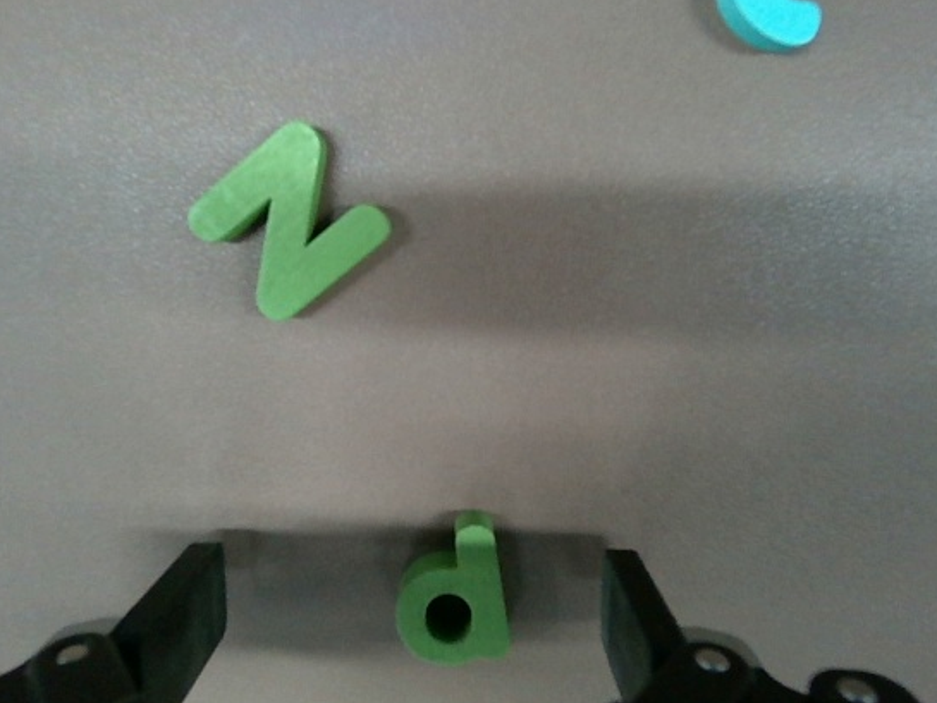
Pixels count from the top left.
<question>At what distance from the camera does the green P-shaped letter at pixel column 453, row 616 appear?
(A) 15.2 centimeters
(B) 48.1 centimeters
(C) 8.5 centimeters
(D) 27.0 centimeters</question>
<answer>(A)</answer>
<question>Please give the horizontal and the vertical move that line up the jaws with the green P-shaped letter at pixel column 453, row 616. [cm]</question>
<answer>1.0 centimeters to the right, 0.2 centimeters down</answer>
